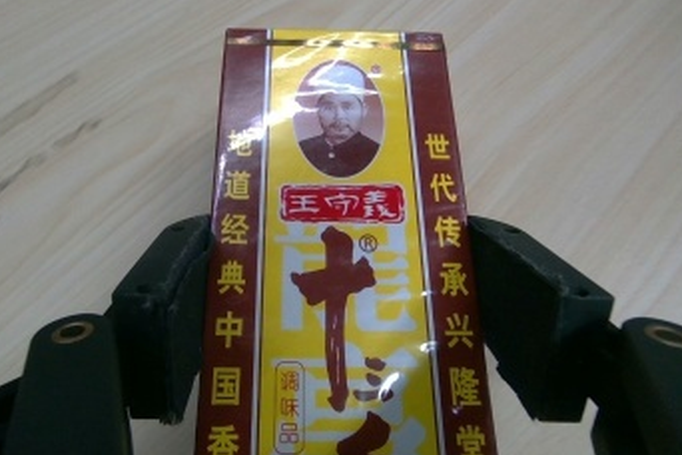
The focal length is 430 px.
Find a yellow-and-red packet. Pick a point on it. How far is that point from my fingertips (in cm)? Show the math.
Where the fingertips would meet: at (338, 248), depth ≈ 11.4 cm
Yellow-and-red packet: at (343, 372), depth ≈ 7.7 cm
Ahead = object depth - fingertip depth = 7.7 - 11.4 = -3.7 cm
Right of the fingertips ≈ -0.2 cm
Down from the fingertips ≈ 2.0 cm
Distance = sqrt(ahead^2 + right^2 + down^2) = sqrt((-3.7)^2 + (-0.2)^2 + 2.0^2) = 4.2 cm
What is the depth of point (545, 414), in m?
0.071
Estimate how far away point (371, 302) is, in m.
0.081
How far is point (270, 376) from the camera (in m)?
0.076
